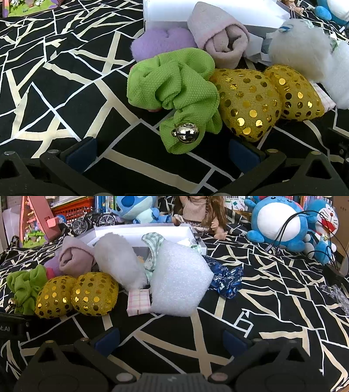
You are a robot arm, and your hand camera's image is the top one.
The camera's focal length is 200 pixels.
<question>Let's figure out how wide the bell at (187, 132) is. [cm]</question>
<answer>1.5 centimetres.</answer>
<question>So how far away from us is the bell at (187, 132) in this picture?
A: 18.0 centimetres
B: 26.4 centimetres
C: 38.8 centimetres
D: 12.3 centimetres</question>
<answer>D: 12.3 centimetres</answer>
